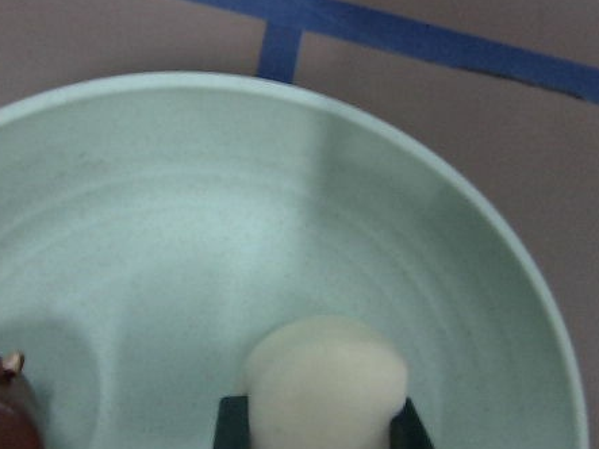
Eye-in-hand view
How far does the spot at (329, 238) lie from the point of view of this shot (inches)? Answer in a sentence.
Along the camera's viewing axis, the spot at (329, 238) is 6.5 in out.
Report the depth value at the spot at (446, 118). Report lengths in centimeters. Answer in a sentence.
Looking through the camera, the spot at (446, 118) is about 17.3 cm away.
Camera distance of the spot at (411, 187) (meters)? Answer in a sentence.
The spot at (411, 187) appears at a camera distance of 0.153 m.
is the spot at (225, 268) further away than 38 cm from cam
No.
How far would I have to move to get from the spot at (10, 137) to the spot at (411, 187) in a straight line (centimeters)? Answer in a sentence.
The direct distance between the spot at (10, 137) and the spot at (411, 187) works out to 9.3 cm.
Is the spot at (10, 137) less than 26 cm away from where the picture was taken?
Yes.
